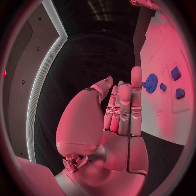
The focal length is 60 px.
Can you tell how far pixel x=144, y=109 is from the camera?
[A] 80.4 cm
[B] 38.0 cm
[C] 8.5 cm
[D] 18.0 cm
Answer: [D] 18.0 cm
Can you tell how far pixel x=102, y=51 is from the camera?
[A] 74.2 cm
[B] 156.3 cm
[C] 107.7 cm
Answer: [A] 74.2 cm
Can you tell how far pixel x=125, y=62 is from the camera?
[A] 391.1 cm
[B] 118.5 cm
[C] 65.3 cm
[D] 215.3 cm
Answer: [C] 65.3 cm
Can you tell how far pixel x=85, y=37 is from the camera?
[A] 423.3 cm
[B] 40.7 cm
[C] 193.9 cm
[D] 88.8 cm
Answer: [D] 88.8 cm
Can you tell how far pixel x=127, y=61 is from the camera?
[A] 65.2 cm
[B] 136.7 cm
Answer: [A] 65.2 cm
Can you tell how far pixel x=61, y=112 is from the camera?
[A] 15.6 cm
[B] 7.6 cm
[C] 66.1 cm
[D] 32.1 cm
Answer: [C] 66.1 cm
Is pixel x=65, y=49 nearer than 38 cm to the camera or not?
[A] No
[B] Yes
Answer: [A] No
